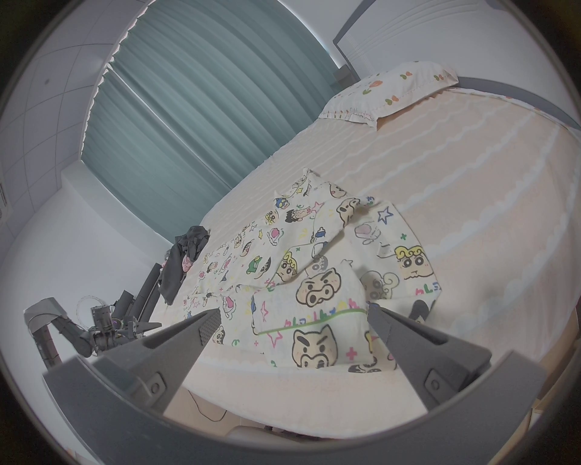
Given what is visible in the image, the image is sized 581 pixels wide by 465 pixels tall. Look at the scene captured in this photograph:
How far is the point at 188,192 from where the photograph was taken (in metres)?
1.724

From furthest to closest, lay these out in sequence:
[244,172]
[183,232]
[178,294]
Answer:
[183,232]
[244,172]
[178,294]

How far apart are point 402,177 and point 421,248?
0.446ft

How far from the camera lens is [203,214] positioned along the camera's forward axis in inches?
76.15

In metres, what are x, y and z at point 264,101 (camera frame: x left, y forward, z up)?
(0.242, 1.173, 1.216)

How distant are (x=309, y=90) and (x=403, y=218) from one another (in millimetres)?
1633

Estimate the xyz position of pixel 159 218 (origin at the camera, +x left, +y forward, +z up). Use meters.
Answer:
(1.970, 1.914, 0.218)

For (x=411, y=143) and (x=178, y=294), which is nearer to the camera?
(x=411, y=143)

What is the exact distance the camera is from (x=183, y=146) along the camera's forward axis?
4.490 feet

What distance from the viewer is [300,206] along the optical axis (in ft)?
1.139

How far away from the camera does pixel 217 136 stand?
53.24 inches

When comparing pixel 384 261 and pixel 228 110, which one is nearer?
pixel 384 261

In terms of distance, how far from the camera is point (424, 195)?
0.168 m

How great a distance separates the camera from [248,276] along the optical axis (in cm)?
31.6

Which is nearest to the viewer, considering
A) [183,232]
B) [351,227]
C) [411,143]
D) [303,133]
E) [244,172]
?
[351,227]

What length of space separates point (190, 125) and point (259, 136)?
0.753m

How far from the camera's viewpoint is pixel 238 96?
3.681 ft

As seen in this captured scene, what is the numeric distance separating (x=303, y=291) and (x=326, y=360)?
0.231 feet

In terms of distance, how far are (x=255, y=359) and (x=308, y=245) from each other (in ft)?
0.599

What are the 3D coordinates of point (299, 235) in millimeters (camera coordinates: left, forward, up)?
(-17, 291, -4)

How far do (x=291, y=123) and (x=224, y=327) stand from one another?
163.7 cm

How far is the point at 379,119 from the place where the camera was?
0.381 m

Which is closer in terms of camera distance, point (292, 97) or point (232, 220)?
point (232, 220)
